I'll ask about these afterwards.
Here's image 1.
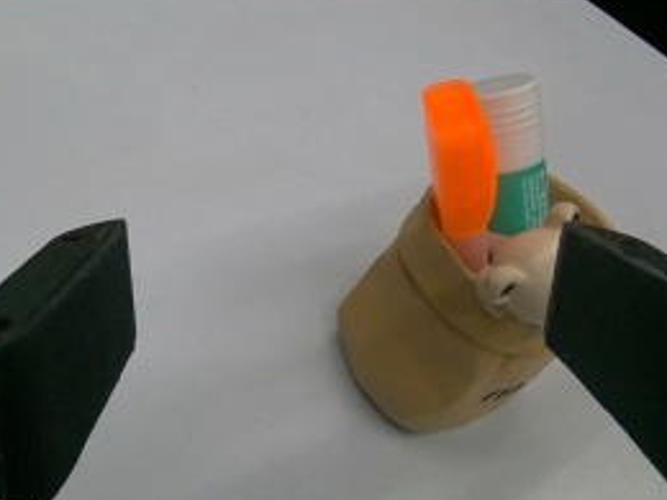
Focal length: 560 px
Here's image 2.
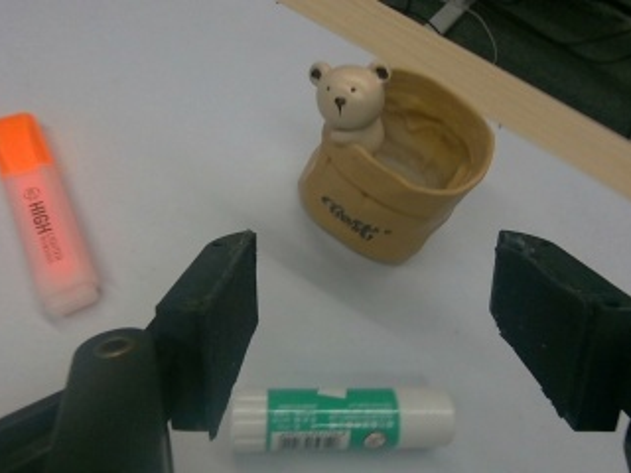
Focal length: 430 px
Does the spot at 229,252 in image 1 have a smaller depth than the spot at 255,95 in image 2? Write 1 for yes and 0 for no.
1

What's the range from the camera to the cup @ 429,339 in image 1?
18.3 centimeters.

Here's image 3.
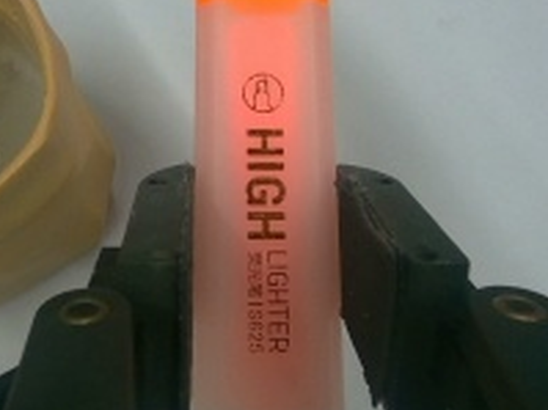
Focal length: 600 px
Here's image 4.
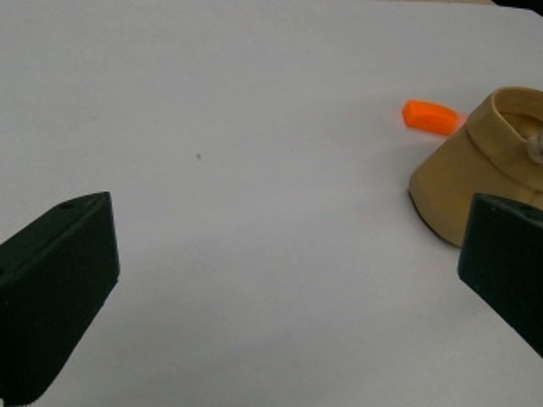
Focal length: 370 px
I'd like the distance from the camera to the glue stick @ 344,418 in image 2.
17.8 centimeters.

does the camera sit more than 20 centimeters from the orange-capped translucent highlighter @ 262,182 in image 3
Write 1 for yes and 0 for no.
0

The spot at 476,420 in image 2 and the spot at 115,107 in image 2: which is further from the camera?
The spot at 115,107 in image 2.

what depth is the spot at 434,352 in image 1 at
18.3 centimeters.

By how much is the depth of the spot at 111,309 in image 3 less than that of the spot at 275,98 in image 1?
26.5 centimeters.

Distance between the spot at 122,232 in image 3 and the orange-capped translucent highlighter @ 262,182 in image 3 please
10.4 centimeters.

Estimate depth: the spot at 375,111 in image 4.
31.4 centimeters.

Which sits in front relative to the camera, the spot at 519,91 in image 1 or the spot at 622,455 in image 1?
The spot at 519,91 in image 1.

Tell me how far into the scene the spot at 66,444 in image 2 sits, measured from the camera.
5.0 centimeters.

